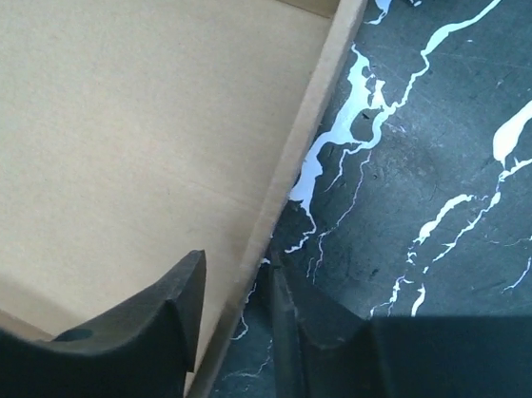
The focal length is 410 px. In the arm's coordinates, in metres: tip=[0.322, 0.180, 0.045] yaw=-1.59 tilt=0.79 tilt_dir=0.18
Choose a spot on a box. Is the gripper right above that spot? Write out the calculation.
Box: at (86, 112)
Going straight down, the gripper lands at: (250, 246)
Error right in the image ≈ -0.073 m
Error up in the image ≈ 0.058 m
Image right, in the arm's axes = (cos(yaw), sin(yaw)) = (cos(-1.59), sin(-1.59)) = (-0.019, -1.000)
Image up, in the arm's axes = (-sin(yaw), cos(yaw)) = (1.000, -0.019)
Move = error right * image right + error up * image up = -0.073 * (-0.019, -1.000) + 0.058 * (1.000, -0.019) = (0.059, 0.072) m
New position = tip + move = (0.322, 0.180) + (0.059, 0.072) = (0.381, 0.252) m
Distance to move = sqrt(0.059^2 + 0.072^2) = 0.093 m
Lined up (within 0.02 m)? 0.093 >= 0.02, so no
